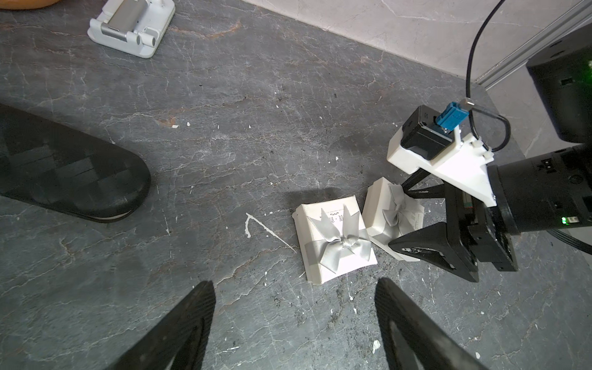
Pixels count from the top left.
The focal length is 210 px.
L/R offset to the large bow-topped box @ x=334, y=239 from the tips?
=> right by 0.040 m
